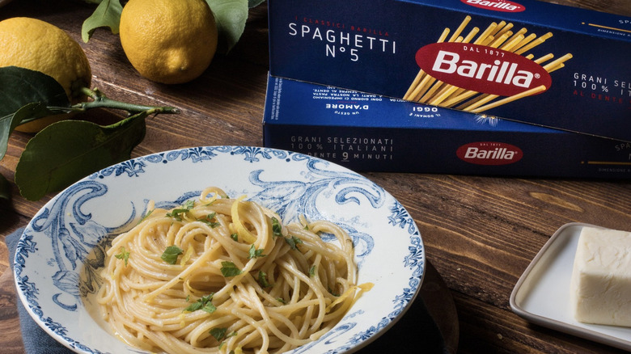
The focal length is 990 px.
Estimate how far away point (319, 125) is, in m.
0.655
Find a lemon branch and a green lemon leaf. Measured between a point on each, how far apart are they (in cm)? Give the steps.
Lemon branch: pixel (113, 105), depth ~ 66.2 cm
Green lemon leaf: pixel (74, 153), depth ~ 60.9 cm
Difference across the image ~ 3.6 cm
Depth difference = 66.2 - 60.9 = 5.3 cm
Straight-line distance = sqrt(difference across the image**2 + depth difference**2) = sqrt(3.6**2 + 5.3**2) = 6.4 cm
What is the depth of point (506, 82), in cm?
66.7
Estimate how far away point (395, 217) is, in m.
0.542
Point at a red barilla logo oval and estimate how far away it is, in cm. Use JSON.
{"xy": [482, 68], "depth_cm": 66.8}
